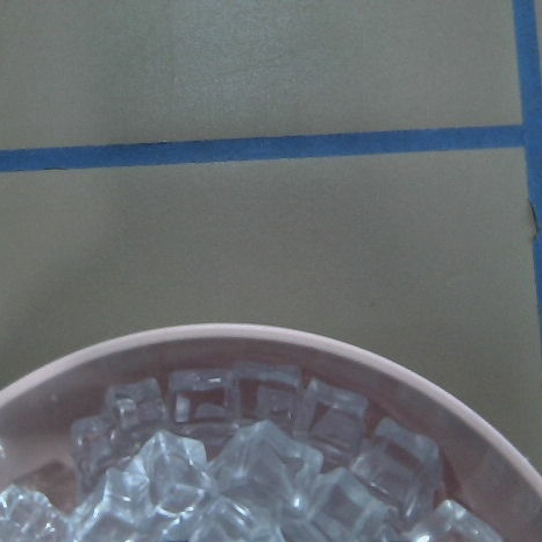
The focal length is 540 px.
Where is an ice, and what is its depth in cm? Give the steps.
Pixel: (451, 532)
Edges: (412, 529), (492, 529)
Apparent size = 492 - 412 = 80 px
Real size ~ 2.4 cm
Distance from the camera = focal length * real size / apparent size = 540 * 2.4 / 80 = 16.2 cm
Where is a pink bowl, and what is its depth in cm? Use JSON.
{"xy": [14, 433], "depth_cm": 15.9}
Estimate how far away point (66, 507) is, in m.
0.186
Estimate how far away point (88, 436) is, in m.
0.184
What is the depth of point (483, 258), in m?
0.234
